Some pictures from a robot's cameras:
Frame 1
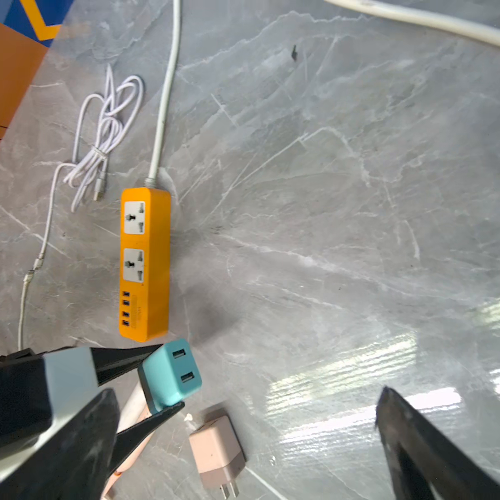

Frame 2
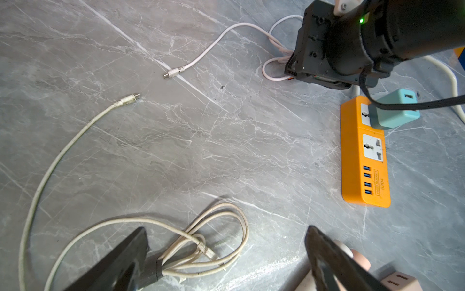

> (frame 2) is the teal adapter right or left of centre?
Right
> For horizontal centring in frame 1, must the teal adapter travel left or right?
Right
